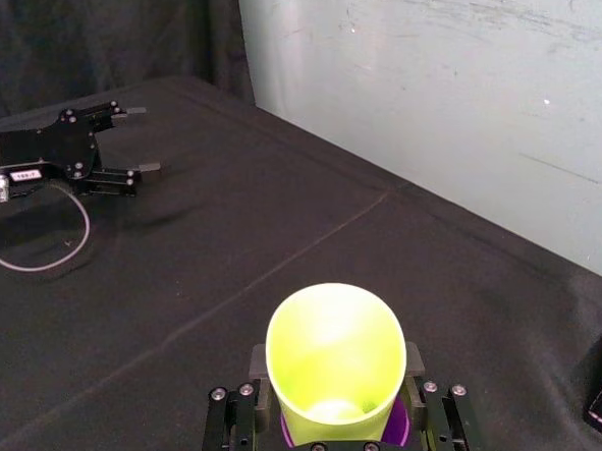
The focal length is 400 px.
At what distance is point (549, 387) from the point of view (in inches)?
11.24

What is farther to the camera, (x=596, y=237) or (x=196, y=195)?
(x=596, y=237)

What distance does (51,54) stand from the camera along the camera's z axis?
70.0cm

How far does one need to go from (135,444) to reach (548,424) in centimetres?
28.1

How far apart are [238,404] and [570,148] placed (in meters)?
0.63

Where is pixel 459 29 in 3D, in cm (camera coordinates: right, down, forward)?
(25.4, -31.5, 64.1)

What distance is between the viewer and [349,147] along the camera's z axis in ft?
3.15

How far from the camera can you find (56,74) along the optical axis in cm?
71.9

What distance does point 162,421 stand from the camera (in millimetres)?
277

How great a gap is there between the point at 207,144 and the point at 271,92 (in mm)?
582

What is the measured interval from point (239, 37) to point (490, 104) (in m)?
0.59

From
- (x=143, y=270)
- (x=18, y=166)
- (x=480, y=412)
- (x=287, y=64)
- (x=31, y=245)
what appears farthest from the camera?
(x=287, y=64)

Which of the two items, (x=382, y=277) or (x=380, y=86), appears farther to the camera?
(x=380, y=86)

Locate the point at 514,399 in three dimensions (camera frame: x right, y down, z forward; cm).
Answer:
(15.4, 12.5, 28.0)

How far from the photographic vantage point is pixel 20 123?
664 millimetres

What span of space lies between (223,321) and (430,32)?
605mm

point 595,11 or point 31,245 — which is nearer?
point 31,245

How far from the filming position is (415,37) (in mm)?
708

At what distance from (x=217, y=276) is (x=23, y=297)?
6.98 inches

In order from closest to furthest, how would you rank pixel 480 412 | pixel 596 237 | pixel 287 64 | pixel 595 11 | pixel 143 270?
pixel 480 412 < pixel 143 270 < pixel 595 11 < pixel 596 237 < pixel 287 64

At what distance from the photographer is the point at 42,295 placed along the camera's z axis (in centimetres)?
37.2

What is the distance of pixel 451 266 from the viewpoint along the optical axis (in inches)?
15.16

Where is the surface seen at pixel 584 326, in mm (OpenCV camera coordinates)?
(237, 84, 326)
